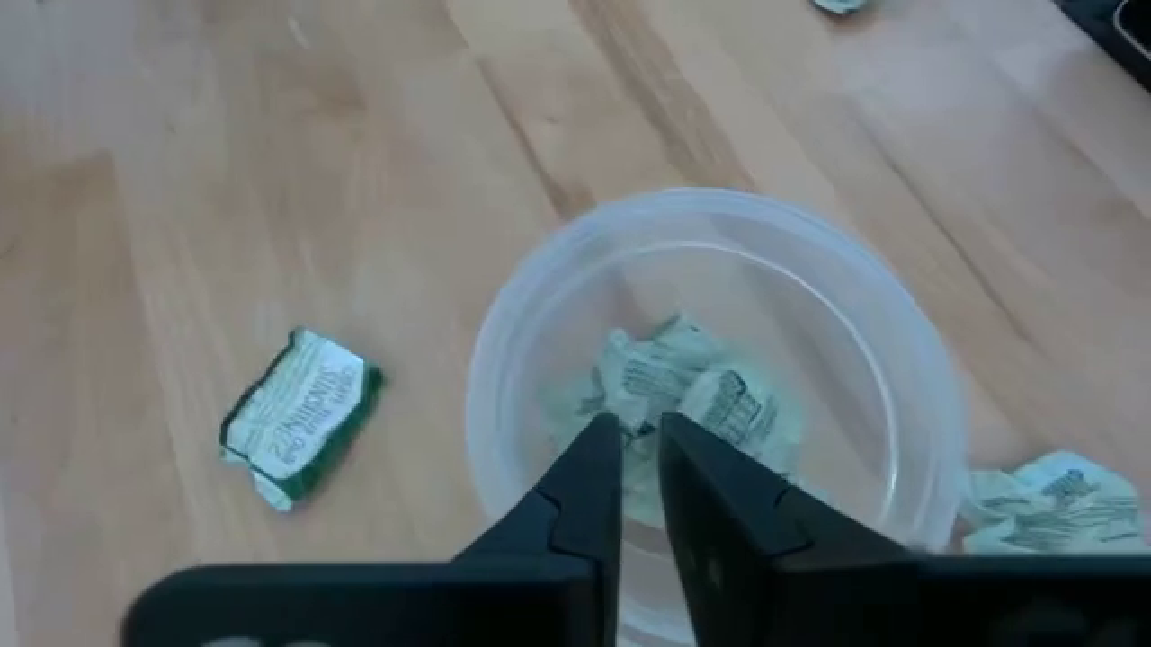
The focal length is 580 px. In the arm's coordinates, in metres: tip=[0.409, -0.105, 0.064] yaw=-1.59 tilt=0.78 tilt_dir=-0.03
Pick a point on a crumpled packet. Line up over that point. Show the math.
Crumpled packet: at (669, 381)
Spot straight below the gripper: (614, 489)
Gap right in the image ~ 0.014 m
Gap up in the image ~ 0.023 m
Image right, in the arm's axes = (cos(yaw), sin(yaw)) = (cos(-1.59), sin(-1.59)) = (-0.019, -1.000)
Image up, in the arm's axes = (-sin(yaw), cos(yaw)) = (1.000, -0.019)
Move = gap right * image right + gap up * image up = 0.014 * (-0.019, -1.000) + 0.023 * (1.000, -0.019) = (0.023, -0.014) m
Target = tip + move = (0.409, -0.105) + (0.023, -0.014) = (0.432, -0.119) m
Distance to move = sqrt(0.023**2 + (-0.014)**2) = 0.027 m
Lined up before the move (within 0.02 m)? 0.027 >= 0.02, so no
